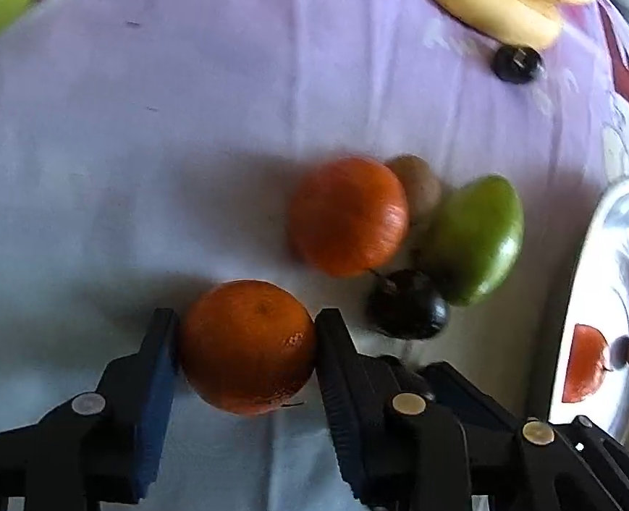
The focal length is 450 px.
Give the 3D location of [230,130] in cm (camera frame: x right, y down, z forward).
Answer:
(-2.6, -3.9, 13.3)

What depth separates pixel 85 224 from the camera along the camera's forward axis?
0.111m

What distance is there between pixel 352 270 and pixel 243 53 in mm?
80

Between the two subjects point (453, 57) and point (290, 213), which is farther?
point (453, 57)

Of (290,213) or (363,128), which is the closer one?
(290,213)

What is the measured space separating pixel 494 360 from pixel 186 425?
0.430 feet

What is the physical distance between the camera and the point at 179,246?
123 mm

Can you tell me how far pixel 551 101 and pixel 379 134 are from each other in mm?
140

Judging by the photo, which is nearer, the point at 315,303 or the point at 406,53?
the point at 315,303

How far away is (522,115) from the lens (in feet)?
0.678

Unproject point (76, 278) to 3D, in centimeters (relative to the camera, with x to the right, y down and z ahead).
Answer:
(-6.4, 0.7, 10.9)

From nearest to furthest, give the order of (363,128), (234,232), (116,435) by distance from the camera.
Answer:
1. (116,435)
2. (234,232)
3. (363,128)

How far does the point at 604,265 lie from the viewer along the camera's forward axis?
0.792 feet

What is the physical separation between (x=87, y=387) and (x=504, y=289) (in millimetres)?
168

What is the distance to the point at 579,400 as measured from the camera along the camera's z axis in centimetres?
18.1

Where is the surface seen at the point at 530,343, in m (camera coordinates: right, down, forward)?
(0.105, 0.044, 0.193)

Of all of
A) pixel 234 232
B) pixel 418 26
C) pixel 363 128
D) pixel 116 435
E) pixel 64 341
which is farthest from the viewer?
pixel 418 26

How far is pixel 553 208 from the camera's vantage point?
20.9cm

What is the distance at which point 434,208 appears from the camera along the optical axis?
153mm

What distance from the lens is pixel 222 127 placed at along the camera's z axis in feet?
0.433

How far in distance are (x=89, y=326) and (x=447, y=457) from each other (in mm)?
95

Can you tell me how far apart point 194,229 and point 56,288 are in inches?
1.71

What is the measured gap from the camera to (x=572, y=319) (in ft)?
0.550
